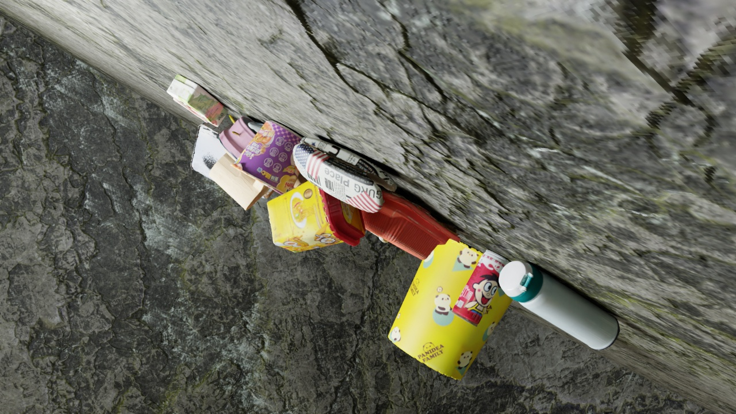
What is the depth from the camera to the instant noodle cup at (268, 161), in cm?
87.0
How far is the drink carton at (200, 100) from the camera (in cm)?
98.4
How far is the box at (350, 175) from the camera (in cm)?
72.7
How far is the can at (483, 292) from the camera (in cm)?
96.0
